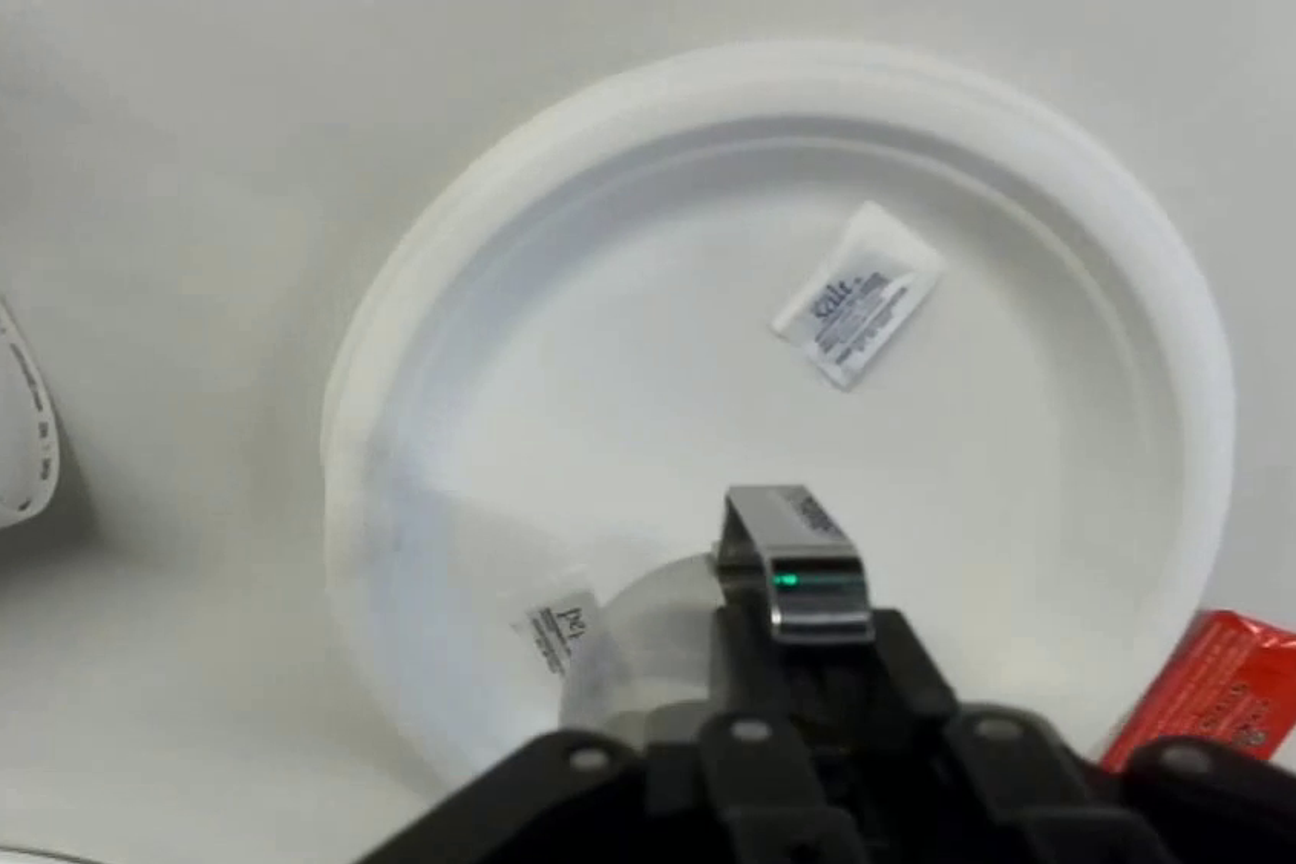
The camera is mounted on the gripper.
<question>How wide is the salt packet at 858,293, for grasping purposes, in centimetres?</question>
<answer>Roughly 2.6 cm</answer>
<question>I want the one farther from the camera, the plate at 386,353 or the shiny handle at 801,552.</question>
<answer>The plate</answer>
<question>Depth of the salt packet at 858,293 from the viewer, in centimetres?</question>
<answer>Roughly 26.9 cm</answer>
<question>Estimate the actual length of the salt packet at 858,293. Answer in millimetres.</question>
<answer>Roughly 38 mm</answer>
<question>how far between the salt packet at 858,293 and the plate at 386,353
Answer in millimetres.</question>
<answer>Roughly 113 mm</answer>
